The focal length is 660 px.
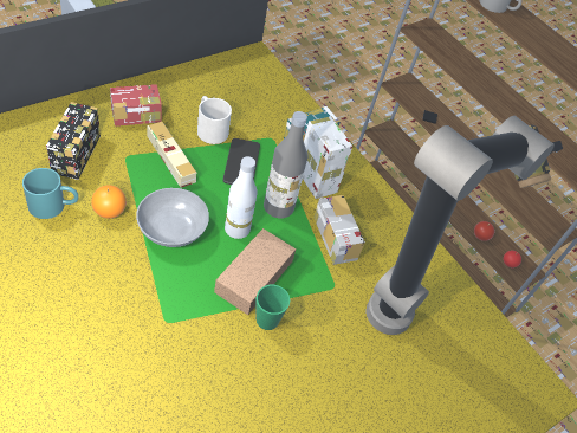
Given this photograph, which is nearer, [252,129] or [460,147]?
[460,147]

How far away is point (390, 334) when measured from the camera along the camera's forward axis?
144.3 cm

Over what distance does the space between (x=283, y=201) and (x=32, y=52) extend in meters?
0.706

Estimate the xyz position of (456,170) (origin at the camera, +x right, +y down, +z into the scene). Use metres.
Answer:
(0.244, -0.066, 0.962)

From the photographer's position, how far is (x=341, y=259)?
1.531 meters

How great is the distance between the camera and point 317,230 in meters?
1.595

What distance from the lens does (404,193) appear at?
112.87 inches

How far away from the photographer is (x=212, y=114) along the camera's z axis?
173.7 centimetres

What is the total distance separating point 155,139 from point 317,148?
405 mm

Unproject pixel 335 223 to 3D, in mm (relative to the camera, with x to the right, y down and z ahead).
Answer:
(107, 15, 1521)

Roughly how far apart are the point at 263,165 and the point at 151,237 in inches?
14.37

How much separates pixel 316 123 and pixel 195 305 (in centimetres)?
51.1

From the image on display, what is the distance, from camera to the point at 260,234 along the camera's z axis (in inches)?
58.82

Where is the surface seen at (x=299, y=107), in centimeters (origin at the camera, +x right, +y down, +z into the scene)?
(3.1, -30.5, 185.2)

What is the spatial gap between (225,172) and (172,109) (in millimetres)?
259

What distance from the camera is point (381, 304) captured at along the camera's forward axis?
143.7 cm

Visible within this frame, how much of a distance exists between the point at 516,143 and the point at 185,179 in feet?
2.608

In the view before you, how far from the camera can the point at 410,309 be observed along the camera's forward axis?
137.2 centimetres

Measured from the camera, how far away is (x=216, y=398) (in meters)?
1.300
